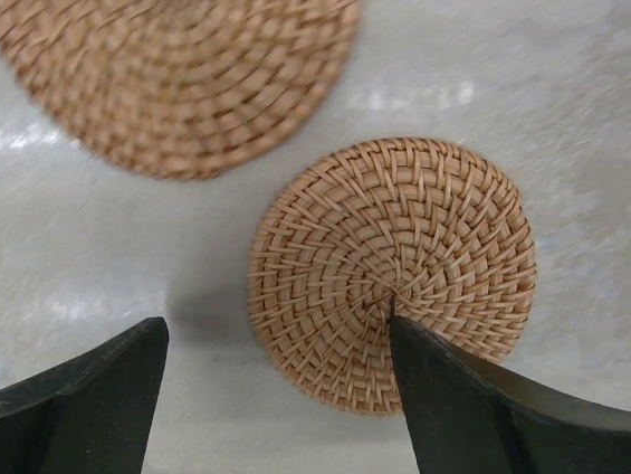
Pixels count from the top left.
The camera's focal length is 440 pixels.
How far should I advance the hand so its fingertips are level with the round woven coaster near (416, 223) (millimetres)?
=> 20
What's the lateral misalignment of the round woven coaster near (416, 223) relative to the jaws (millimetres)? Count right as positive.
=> 44
